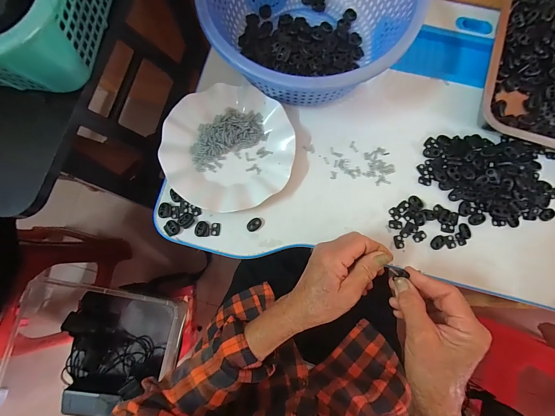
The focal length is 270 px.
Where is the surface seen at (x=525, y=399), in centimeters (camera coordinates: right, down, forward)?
(98.6, 76.0, 109.1)

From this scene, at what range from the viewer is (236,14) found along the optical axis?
42.4 centimetres

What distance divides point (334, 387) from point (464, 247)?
10.42 inches

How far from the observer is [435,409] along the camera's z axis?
0.811 ft

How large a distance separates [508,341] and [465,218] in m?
0.69

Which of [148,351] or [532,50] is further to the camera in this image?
[148,351]

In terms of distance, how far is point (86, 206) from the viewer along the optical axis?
108.4 centimetres

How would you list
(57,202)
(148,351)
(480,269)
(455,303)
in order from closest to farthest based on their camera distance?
(455,303) < (480,269) < (148,351) < (57,202)

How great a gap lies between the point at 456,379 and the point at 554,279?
0.843ft

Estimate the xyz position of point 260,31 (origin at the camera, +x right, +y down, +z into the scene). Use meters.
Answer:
(-0.027, -0.275, 0.429)

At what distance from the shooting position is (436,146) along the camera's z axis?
397 millimetres

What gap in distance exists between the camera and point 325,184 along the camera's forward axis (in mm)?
393

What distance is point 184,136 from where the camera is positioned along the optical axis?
400 mm

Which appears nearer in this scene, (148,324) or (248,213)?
(248,213)

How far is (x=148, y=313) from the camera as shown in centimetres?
66.1

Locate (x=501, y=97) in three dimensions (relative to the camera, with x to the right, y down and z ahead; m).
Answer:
(0.331, -0.164, 0.406)

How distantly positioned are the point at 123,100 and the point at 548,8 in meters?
0.67

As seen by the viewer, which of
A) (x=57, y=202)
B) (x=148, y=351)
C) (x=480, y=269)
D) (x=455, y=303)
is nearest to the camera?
(x=455, y=303)

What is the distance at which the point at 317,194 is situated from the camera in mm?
391

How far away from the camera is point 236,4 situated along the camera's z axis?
41.7 centimetres

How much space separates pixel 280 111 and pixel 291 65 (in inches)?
2.63

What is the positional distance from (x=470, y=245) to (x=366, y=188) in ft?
0.52
